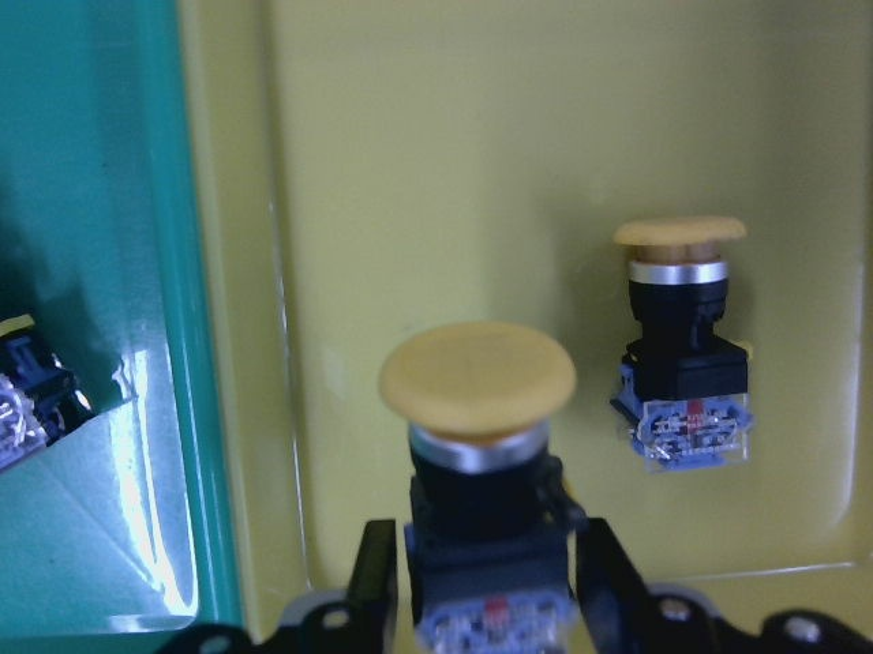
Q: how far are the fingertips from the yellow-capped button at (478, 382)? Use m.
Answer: 0.054 metres
